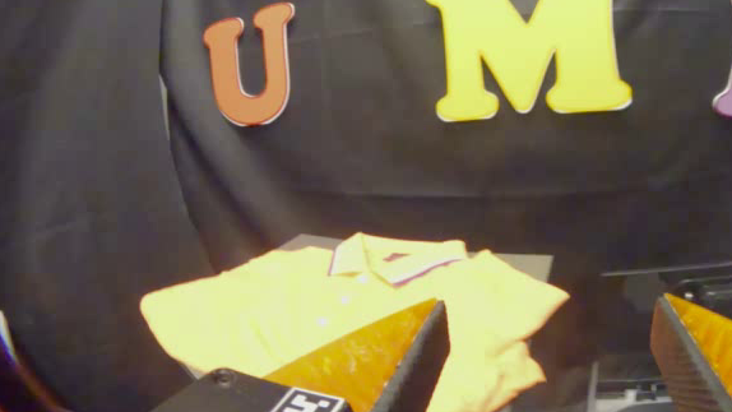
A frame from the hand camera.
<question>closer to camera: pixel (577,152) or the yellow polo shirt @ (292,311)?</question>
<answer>the yellow polo shirt @ (292,311)</answer>
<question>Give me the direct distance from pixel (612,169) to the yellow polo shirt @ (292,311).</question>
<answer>60.5 centimetres</answer>
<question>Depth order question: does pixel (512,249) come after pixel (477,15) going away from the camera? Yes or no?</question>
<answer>yes</answer>
